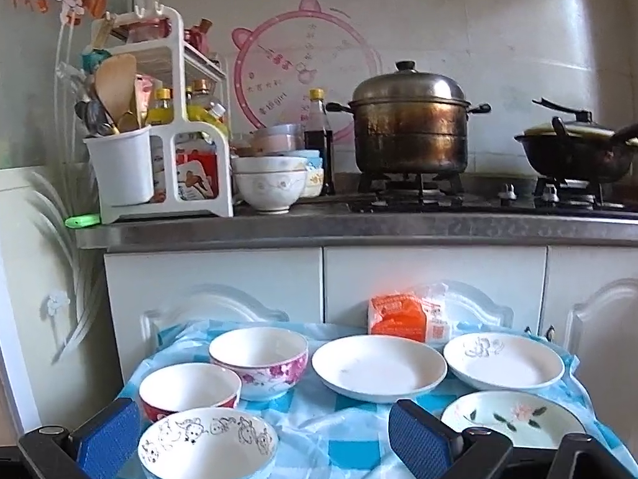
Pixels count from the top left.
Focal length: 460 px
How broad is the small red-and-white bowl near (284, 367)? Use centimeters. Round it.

Approximately 11 centimeters

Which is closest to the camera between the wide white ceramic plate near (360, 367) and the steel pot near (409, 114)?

The wide white ceramic plate

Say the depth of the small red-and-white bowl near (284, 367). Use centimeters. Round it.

Approximately 56 centimeters

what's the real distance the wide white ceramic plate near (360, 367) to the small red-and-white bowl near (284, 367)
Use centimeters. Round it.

Approximately 15 centimeters

